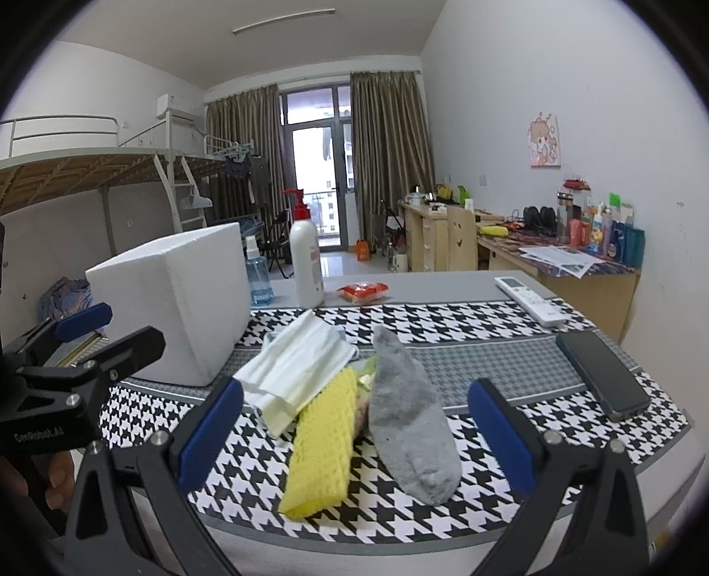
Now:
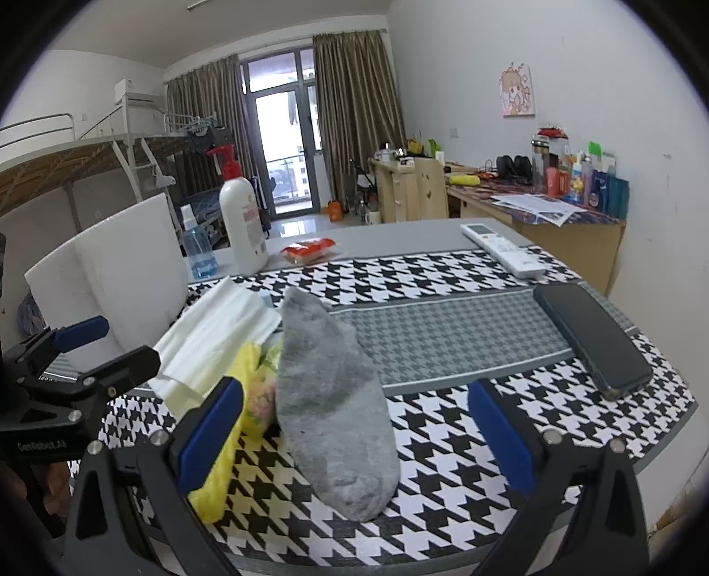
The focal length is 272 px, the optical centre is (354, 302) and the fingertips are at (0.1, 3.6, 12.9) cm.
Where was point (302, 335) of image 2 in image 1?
[390, 364]
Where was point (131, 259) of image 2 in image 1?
[209, 281]
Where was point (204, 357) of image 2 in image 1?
[298, 377]
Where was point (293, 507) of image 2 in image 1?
[379, 498]
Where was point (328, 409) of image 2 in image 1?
[404, 422]
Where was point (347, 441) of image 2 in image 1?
[423, 445]
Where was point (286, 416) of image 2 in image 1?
[375, 427]
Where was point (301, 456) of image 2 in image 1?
[387, 457]
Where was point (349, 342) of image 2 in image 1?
[420, 372]
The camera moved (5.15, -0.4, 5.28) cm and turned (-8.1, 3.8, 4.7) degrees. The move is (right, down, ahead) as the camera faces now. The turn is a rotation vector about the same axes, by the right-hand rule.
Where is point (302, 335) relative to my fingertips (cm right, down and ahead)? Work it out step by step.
Match in image 1: (390, 364)
Lens distortion: small
Without the rotation = (390, 364) rotated by (8.1, -3.8, -4.7) degrees = (374, 322)
Shift in x = 374 - 302 = 72 px
Pixels from centre = 374 - 354 = 20 px
Depth = (focal length * move right - pixels from centre * move ahead) / shift = (272 * 5.15 - 20 * 5.28) / 72 = (1400.8 - 105.6) / 72 = 1295.2 / 72 = 18.0 cm
Right of the camera = (x - centre x) * depth / focal length = (302 - 354) * 18.0 / 272 = -3.4 cm
Down from the camera = (y - centre y) * depth / focal length = (335 - 302) * 18.0 / 272 = 2.2 cm
From the fingertips = (right, down, depth) - fingertips = (-3.4, 2.2, 18.0) - (0.1, 3.6, 12.9) = (-3.5, -1.4, 5.1) cm
Would closing now pinch that exact spot? no
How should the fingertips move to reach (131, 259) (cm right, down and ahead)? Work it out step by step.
Match in image 1: (209, 281)
Lens distortion: too large to triangulate
Depth ~ 21.0 cm
Right of the camera ~ -23.4 cm
Down from the camera ~ -4.5 cm
From the fingertips = (right, down, depth) - fingertips = (-23.4, -4.5, 21.0) - (0.1, 3.6, 12.9) = (-23.5, -8.1, 8.1) cm
Would closing now pinch that exact spot? no
